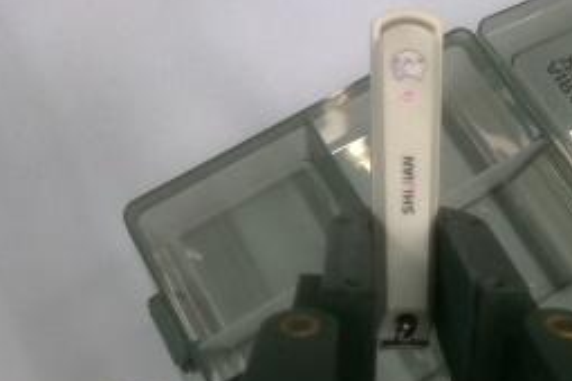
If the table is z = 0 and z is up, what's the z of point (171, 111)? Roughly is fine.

0 cm

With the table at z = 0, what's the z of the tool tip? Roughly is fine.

8 cm

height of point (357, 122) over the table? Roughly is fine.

3 cm

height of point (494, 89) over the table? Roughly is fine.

3 cm

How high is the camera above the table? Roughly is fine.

19 cm

